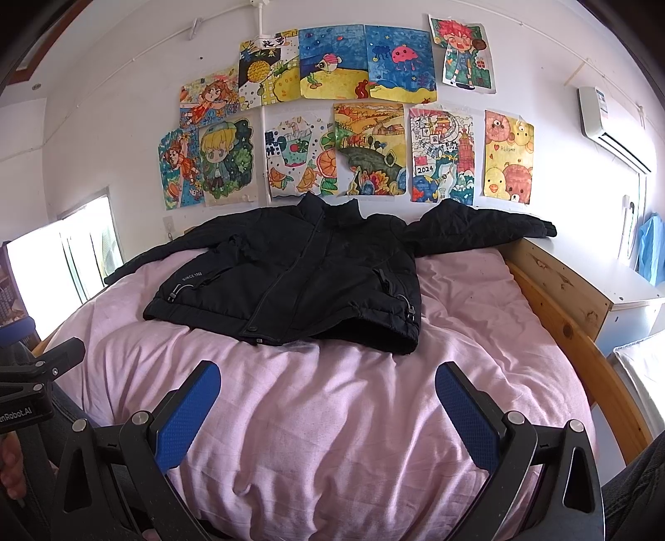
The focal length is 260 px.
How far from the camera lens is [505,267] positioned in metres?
0.503

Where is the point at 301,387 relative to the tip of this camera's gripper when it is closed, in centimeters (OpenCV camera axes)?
(-3.0, 7.3, 12.9)

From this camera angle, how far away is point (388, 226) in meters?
0.734

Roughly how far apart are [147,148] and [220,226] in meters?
0.606

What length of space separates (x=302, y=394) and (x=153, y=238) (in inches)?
46.46

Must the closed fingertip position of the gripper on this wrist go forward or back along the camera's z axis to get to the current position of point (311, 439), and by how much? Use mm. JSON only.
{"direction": "forward", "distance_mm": 76}

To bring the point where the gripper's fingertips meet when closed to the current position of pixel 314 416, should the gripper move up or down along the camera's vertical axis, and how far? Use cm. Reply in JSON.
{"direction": "down", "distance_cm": 9.1}

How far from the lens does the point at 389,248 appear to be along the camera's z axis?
665mm

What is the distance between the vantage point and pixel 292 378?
269mm

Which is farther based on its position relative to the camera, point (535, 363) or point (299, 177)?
point (299, 177)

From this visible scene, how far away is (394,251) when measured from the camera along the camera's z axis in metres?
0.648

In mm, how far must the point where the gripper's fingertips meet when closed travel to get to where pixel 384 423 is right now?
146

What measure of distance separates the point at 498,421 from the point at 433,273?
55.3 centimetres

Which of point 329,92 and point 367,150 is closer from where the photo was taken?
point 329,92

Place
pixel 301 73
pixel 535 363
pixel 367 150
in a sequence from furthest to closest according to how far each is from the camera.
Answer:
pixel 367 150 > pixel 301 73 > pixel 535 363

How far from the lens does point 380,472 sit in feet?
0.565

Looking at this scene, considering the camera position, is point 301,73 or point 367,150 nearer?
point 301,73

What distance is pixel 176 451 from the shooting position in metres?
0.063

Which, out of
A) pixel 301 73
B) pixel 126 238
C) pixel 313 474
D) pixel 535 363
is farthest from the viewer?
pixel 126 238

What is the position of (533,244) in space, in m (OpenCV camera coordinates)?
(0.453, -0.091, 0.424)

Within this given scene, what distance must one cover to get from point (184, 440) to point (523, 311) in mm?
534

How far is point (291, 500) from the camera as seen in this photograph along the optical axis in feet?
0.532

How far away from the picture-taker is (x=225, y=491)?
0.159m

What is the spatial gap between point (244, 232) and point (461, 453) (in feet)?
2.397

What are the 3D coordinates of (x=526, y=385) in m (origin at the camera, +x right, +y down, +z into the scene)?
(0.239, 0.120, 0.220)

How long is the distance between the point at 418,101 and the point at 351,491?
0.959 metres

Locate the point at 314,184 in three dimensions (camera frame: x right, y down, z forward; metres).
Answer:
(-0.052, -0.362, 0.867)
